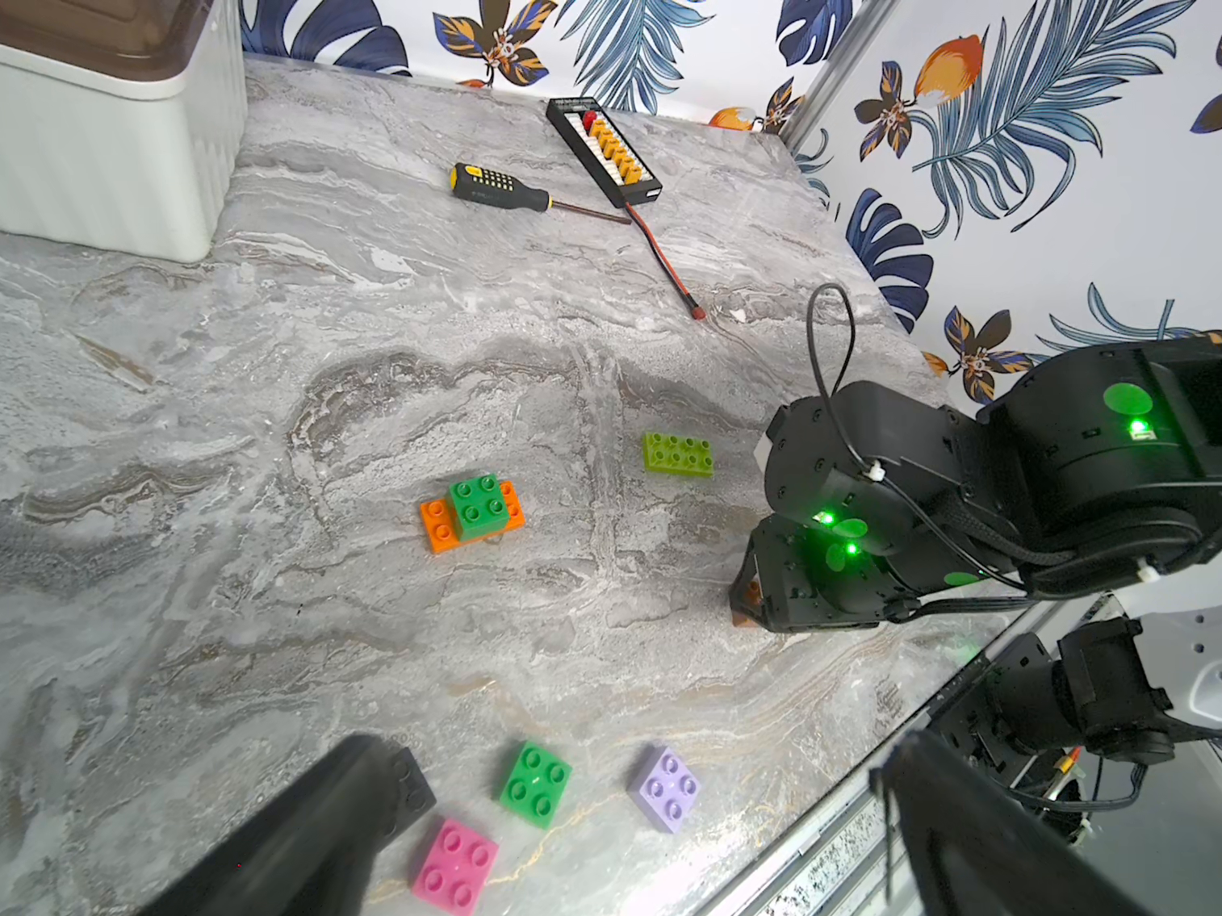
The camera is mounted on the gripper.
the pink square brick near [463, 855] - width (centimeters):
3.2
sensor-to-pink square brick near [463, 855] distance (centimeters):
27.8
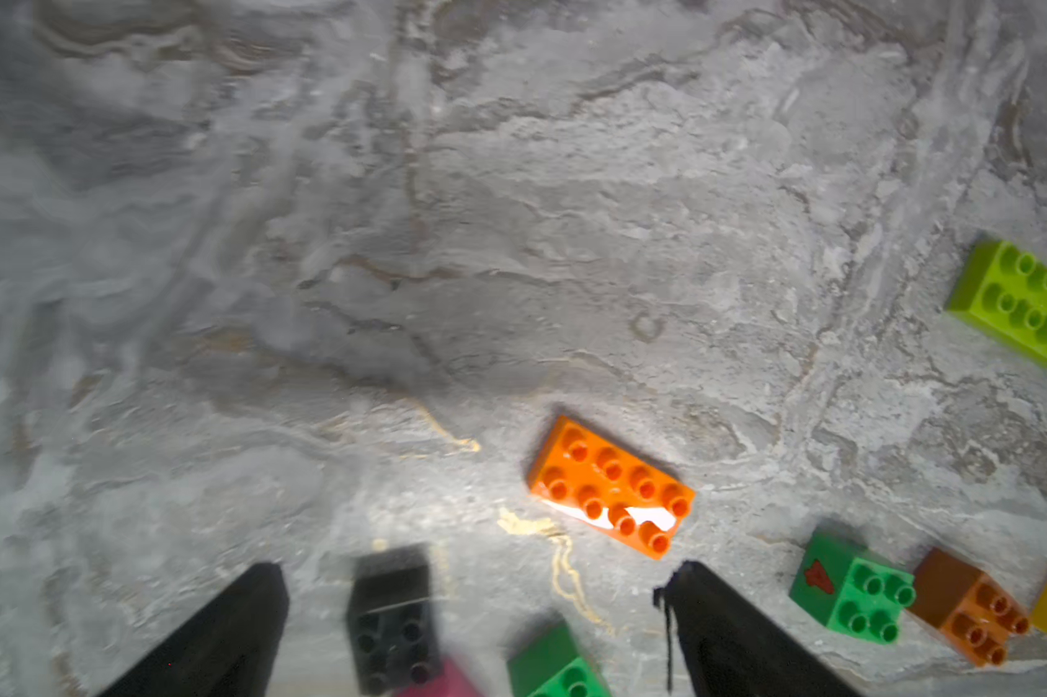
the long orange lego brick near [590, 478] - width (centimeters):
3.1
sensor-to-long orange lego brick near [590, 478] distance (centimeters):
16.6
